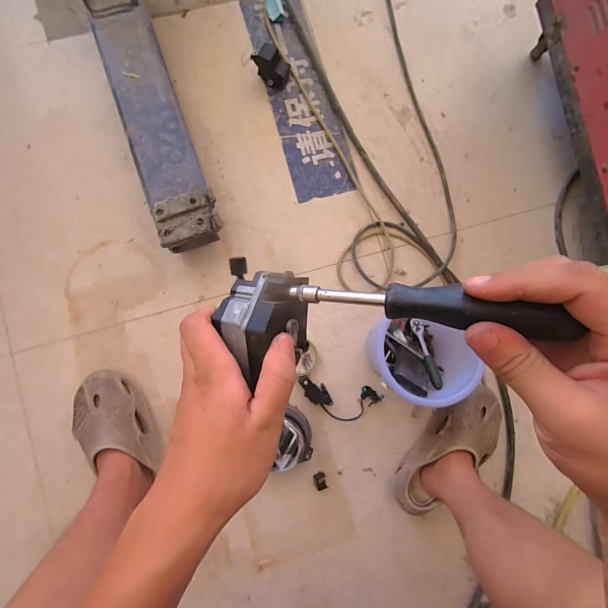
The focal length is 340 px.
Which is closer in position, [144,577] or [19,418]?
[144,577]

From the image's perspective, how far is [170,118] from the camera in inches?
26.33

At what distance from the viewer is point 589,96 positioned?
2.215 feet

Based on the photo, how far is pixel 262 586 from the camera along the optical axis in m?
0.675

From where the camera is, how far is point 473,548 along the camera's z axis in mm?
416

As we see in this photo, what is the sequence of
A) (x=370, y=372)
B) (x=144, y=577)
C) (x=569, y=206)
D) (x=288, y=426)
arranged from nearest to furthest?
1. (x=144, y=577)
2. (x=288, y=426)
3. (x=370, y=372)
4. (x=569, y=206)

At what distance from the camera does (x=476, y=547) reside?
409mm

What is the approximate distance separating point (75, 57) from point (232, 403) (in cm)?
93.5

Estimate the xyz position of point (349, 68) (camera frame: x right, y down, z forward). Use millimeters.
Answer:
(108, -560, 801)

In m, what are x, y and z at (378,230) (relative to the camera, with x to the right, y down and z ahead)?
(0.167, -0.166, 0.758)

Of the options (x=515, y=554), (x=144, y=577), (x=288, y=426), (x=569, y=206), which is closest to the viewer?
(x=144, y=577)

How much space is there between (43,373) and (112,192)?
400 mm

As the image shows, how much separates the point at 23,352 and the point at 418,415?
0.828 meters

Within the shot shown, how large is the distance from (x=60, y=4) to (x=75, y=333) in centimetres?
73.4

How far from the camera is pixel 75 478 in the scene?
2.179 feet

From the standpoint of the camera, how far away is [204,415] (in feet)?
0.645

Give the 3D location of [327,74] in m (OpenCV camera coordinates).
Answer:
(0.055, -0.540, 0.794)

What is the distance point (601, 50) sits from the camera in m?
0.642

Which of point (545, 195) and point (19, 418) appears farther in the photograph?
point (545, 195)

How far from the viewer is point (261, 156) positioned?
763 mm

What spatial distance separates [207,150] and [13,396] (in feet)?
2.119

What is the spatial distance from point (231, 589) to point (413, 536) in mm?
389

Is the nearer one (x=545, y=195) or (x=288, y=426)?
(x=288, y=426)
